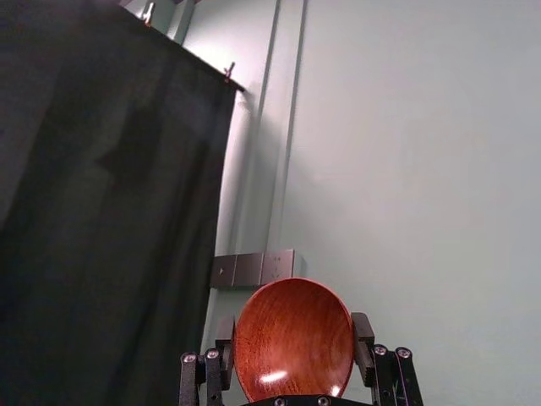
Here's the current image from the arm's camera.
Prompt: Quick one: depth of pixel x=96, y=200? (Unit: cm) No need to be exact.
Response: 80

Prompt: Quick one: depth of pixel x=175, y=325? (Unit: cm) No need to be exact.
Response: 83

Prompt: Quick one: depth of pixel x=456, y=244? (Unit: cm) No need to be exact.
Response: 63

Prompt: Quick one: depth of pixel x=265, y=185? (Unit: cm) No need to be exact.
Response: 97

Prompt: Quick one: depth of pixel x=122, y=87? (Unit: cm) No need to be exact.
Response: 90

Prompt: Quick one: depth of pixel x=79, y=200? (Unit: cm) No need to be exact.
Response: 77

